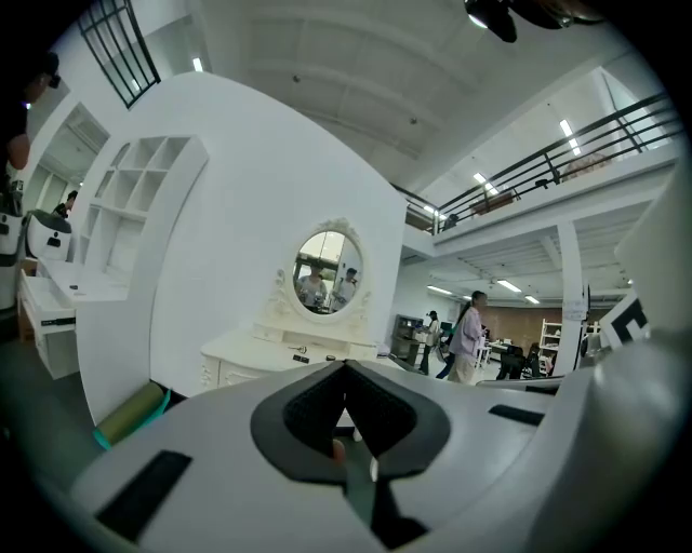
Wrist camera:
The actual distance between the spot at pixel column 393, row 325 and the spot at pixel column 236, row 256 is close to 3.86 meters.
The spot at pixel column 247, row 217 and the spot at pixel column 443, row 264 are 4.01 meters apart.
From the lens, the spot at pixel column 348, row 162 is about 1.17 meters away.
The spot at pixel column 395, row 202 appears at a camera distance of 1.27 meters.
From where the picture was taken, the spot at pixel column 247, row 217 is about 0.96 meters away.
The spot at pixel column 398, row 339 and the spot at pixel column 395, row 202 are 3.51 meters apart.
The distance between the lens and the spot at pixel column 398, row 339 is 3.86 meters.
